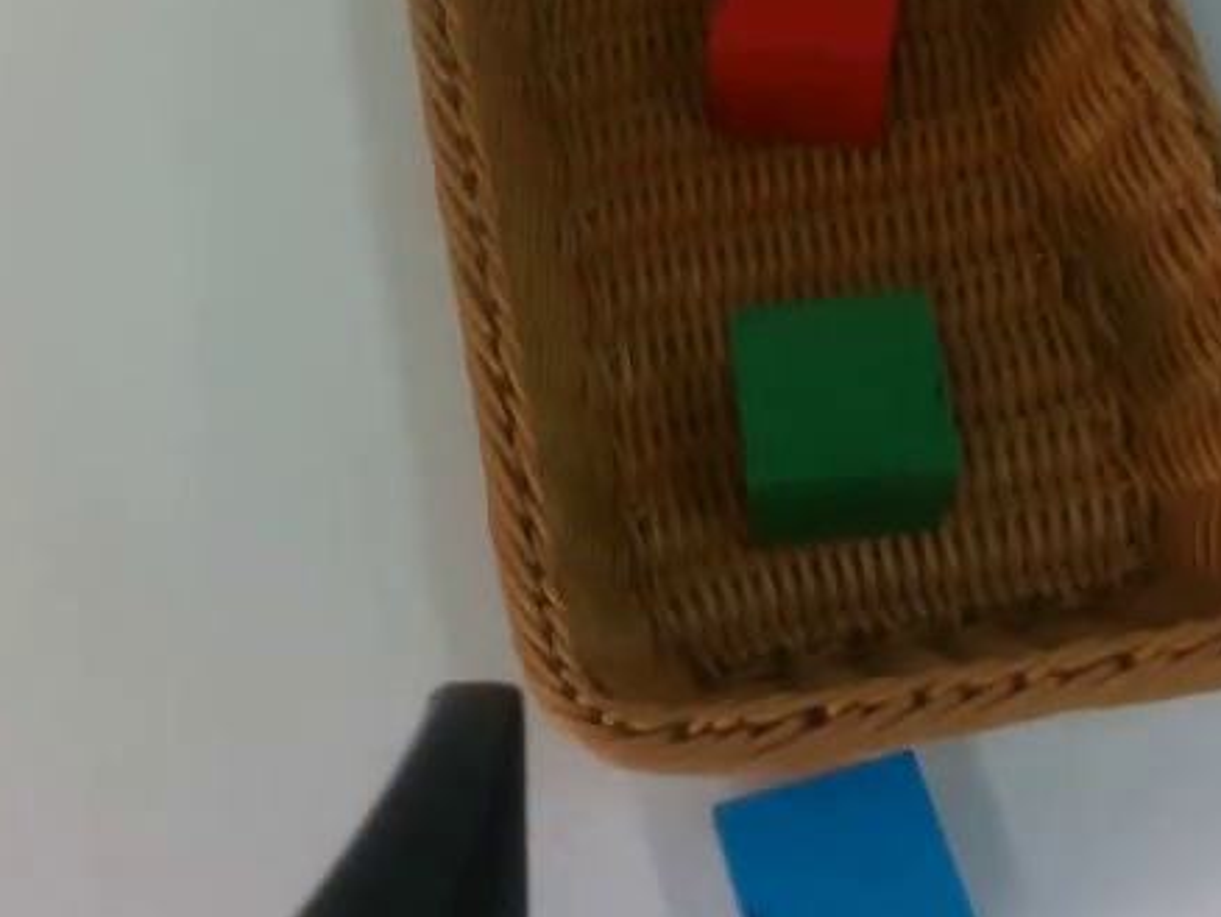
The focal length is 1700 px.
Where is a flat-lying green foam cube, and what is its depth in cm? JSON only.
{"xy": [848, 436], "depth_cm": 40.9}
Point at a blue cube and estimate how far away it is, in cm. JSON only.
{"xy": [843, 871], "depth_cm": 8.8}
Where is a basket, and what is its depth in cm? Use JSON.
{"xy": [1152, 536], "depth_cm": 44.3}
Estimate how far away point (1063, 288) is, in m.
0.472
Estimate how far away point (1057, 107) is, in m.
0.477
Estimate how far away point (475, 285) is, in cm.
43.7
